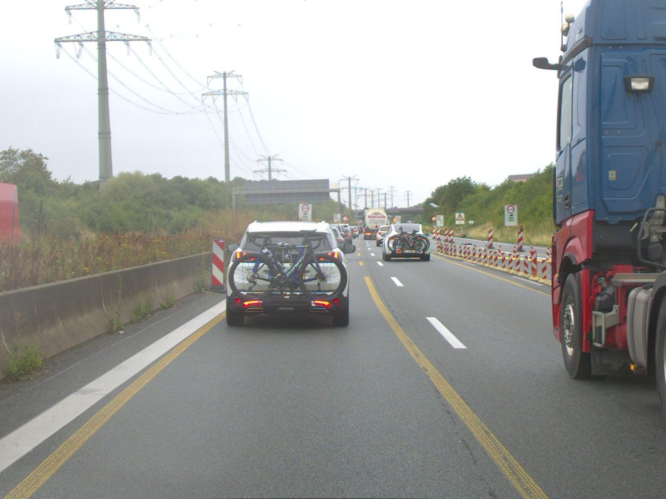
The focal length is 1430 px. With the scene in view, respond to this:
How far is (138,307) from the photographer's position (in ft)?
71.5

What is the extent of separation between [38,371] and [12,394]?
1.36m

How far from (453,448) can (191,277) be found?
793 inches

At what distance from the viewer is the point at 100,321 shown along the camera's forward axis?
18477 mm

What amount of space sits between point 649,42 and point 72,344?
24.1ft

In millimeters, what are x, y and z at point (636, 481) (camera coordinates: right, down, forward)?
(1820, 1380, 8576)

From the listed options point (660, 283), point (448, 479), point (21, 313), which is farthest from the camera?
point (21, 313)

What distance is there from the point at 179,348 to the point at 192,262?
12.3 m

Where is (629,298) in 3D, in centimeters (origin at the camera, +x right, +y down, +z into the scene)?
(261, 43, 1259)

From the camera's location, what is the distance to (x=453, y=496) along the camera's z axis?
8082 mm

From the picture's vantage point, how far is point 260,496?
8084mm

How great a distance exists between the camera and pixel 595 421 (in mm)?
11337

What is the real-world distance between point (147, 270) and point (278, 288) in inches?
171

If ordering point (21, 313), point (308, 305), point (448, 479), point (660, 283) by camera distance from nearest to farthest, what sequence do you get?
1. point (448, 479)
2. point (660, 283)
3. point (21, 313)
4. point (308, 305)

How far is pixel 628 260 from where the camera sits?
42.1 feet

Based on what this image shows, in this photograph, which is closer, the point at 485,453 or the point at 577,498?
the point at 577,498

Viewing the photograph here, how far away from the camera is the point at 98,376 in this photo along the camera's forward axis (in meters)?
14.3

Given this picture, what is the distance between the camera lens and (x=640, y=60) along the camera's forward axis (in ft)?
41.5

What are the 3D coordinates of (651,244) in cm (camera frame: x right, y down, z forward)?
(283, -5, 1273)

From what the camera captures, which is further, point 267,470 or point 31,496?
point 267,470

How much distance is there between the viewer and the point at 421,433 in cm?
1053

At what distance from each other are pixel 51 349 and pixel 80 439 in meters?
4.61

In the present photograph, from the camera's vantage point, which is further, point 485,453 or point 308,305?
point 308,305
